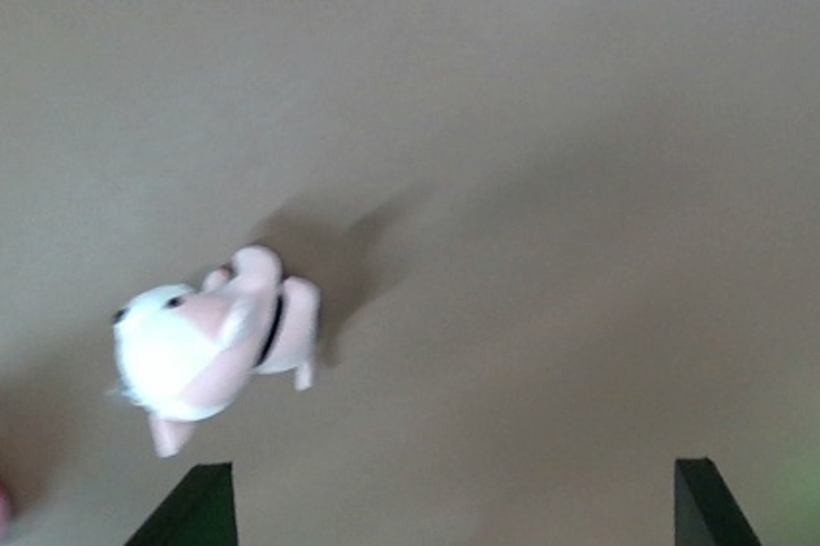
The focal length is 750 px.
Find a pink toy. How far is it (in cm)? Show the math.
Pixel: (188, 346)
Endpoints: (125, 389), (318, 295)
Size in the image = √((318 - 125)² + (389 - 295)²) = 215 px
Actual size ≈ 18.1 cm
Distance = focal length · actual size / size in the image = 750 · 18.1 / 215 = 63.1 cm
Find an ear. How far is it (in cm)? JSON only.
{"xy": [172, 433], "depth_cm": 62.6}
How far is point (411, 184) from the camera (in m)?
0.67
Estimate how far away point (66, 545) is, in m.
0.89
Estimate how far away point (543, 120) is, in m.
0.63
